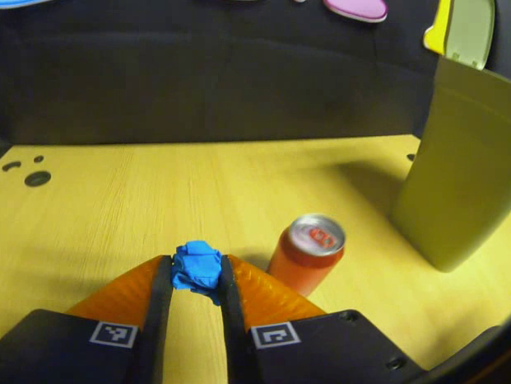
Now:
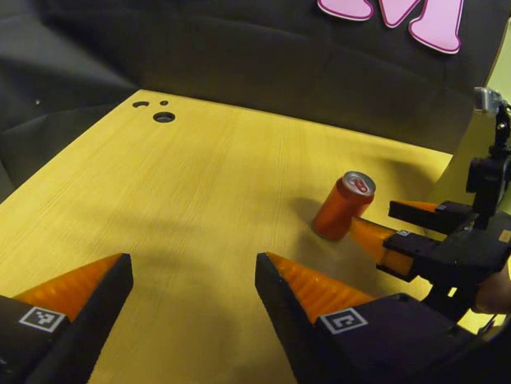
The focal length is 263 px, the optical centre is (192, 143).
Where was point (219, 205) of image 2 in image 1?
hidden
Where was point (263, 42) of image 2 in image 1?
[134, 53]
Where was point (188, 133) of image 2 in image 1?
[68, 193]
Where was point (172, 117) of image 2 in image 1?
[47, 176]
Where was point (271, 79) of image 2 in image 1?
[157, 100]
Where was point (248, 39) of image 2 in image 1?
[113, 53]
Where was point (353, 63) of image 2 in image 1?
[260, 57]
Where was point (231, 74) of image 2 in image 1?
[105, 105]
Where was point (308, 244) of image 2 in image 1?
hidden
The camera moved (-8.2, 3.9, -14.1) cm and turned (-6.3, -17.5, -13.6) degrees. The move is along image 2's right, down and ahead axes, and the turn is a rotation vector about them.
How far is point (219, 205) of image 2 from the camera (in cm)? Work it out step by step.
In image 1: hidden, so can't triangulate
Depth by eye ≈ 40.5 cm
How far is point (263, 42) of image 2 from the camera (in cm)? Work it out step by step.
In image 1: (134, 53)
Lens distortion: too large to triangulate
Depth by eye ≈ 51.4 cm
